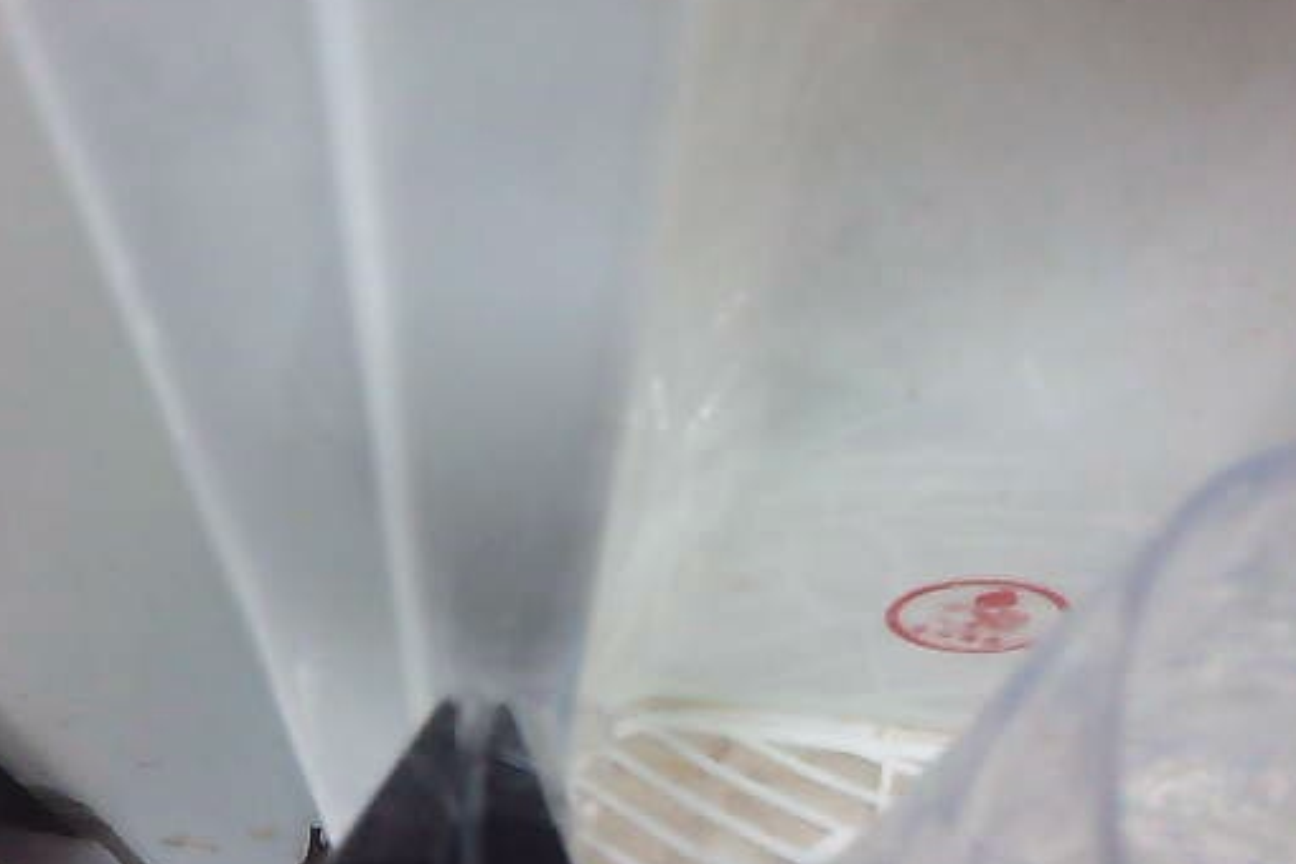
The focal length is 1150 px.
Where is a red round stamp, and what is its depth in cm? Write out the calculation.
Pixel: (977, 613)
Endpoints: (885, 616), (1055, 616)
Apparent size = 1055 - 885 = 170 px
Actual size ~ 2.4 cm
Distance = focal length * actual size / apparent size = 1150 * 2.4 / 170 = 16.2 cm
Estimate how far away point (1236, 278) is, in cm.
11.9
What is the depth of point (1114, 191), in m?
0.113
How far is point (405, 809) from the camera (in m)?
0.081
